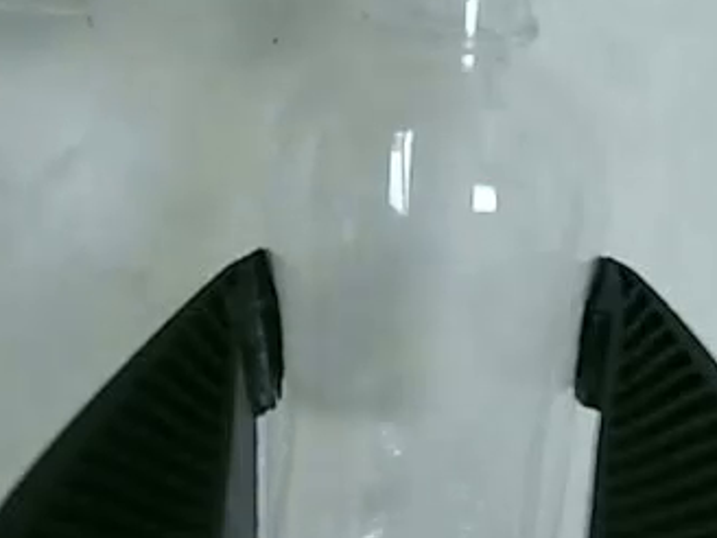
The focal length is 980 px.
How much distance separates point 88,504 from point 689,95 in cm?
11.2

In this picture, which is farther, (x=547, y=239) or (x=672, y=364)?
(x=547, y=239)

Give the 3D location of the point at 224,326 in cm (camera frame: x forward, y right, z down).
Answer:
(12.6, -1.7, 0.7)

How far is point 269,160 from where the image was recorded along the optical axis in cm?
16.8

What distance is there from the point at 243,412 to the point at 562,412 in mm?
75

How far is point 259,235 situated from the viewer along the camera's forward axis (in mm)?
174

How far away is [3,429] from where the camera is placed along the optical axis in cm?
19.6

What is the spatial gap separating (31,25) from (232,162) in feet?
0.12

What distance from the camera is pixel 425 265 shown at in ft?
0.52

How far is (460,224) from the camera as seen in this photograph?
156 millimetres

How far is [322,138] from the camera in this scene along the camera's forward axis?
161 millimetres

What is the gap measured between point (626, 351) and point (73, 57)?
0.10m

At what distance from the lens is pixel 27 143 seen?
17.0 centimetres

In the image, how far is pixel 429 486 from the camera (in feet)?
0.57

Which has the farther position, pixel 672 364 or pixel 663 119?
pixel 663 119

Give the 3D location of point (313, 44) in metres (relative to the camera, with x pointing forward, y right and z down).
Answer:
(0.158, -0.007, -0.036)

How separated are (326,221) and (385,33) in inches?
1.25

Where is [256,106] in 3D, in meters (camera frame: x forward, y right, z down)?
(0.164, -0.017, -0.027)

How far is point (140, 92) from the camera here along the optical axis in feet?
0.54

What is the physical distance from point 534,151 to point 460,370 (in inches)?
1.51

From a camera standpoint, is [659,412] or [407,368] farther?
[407,368]
